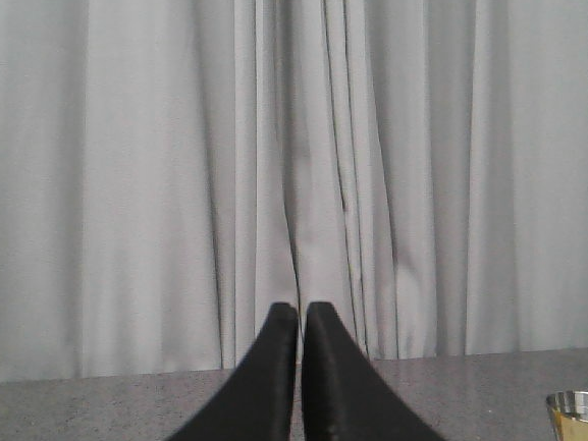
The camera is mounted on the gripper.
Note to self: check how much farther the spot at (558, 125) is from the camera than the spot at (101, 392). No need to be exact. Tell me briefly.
The spot at (558, 125) is farther by 149 mm.

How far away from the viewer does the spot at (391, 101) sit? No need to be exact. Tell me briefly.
Looks like 777 mm.

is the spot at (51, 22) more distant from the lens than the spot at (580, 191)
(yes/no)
no

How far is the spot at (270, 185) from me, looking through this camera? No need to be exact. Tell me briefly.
About 723 mm.

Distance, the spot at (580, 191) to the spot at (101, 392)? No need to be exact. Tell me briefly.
About 777 mm.

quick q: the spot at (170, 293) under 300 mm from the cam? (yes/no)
no

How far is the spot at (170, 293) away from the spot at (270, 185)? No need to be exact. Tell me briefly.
It's about 209 mm.

